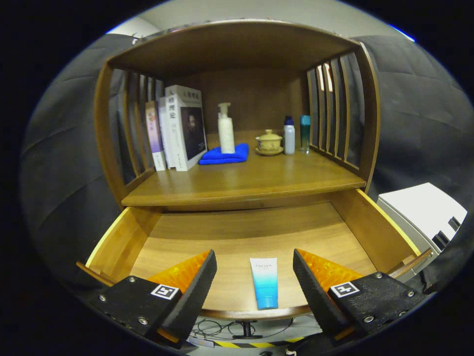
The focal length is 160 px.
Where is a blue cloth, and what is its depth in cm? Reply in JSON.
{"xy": [214, 157], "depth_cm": 44.2}
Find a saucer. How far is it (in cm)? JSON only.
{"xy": [279, 150], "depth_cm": 48.2}
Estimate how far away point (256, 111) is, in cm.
52.3
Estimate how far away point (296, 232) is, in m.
0.33
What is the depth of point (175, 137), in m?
0.36
